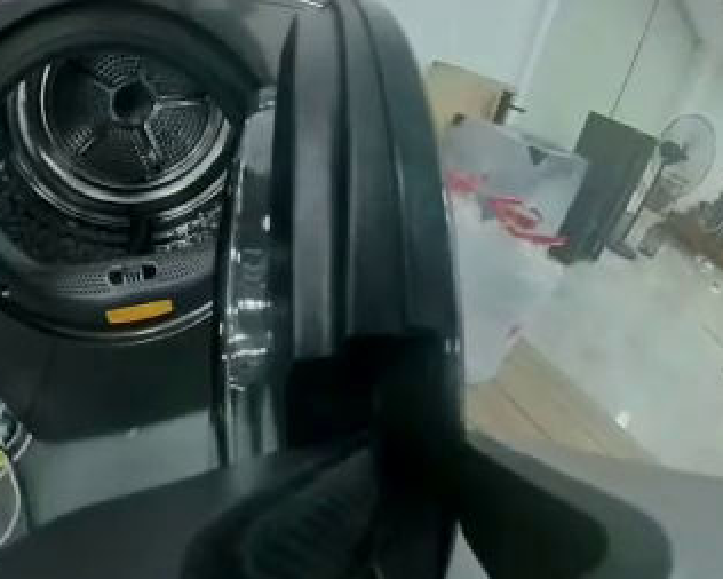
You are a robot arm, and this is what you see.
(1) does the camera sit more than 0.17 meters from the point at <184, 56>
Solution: yes
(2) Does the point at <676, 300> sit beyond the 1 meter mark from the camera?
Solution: yes
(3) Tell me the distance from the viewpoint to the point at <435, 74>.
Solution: roughly 1.32 meters
